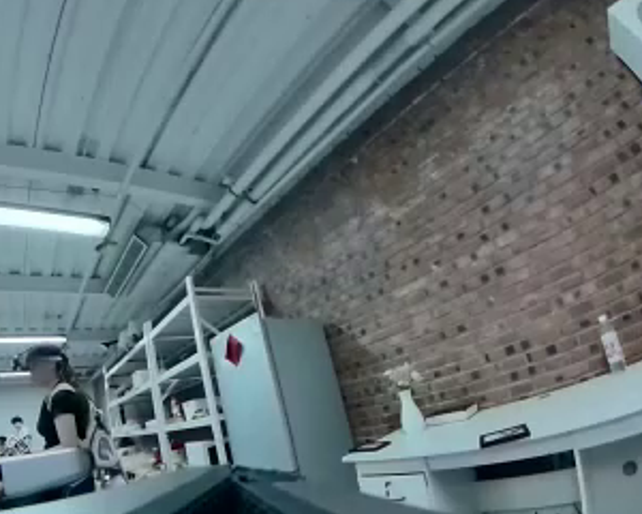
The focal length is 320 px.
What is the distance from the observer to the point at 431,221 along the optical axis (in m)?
1.807

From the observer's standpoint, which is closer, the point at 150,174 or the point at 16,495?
the point at 16,495

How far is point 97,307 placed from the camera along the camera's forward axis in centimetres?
369.8

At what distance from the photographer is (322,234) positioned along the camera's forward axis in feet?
7.505

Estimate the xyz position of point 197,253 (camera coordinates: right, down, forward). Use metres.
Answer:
(-1.162, -0.048, 2.921)

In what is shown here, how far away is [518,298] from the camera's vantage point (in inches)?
58.03

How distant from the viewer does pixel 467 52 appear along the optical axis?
1.733 metres

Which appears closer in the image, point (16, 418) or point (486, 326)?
point (486, 326)

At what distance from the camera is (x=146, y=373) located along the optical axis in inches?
107.58

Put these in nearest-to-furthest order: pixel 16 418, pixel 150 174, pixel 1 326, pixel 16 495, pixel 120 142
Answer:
pixel 16 495 → pixel 120 142 → pixel 150 174 → pixel 16 418 → pixel 1 326

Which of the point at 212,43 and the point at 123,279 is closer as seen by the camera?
the point at 212,43

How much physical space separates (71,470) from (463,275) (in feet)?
5.752

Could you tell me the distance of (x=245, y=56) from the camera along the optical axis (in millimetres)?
1834

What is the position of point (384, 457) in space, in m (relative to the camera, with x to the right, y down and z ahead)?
(0.285, 0.769, 1.156)

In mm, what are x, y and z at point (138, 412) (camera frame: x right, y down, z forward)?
(-2315, 2040, 3413)

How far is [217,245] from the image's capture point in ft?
10.240

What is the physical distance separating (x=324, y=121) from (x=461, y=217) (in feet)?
3.221

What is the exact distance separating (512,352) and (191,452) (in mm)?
2127

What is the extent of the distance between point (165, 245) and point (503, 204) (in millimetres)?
2567

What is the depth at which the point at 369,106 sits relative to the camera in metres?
2.107

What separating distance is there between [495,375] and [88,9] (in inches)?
105.79

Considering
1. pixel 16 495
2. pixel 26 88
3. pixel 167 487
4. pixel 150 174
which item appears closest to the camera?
pixel 167 487

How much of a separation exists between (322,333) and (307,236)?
71.7 centimetres
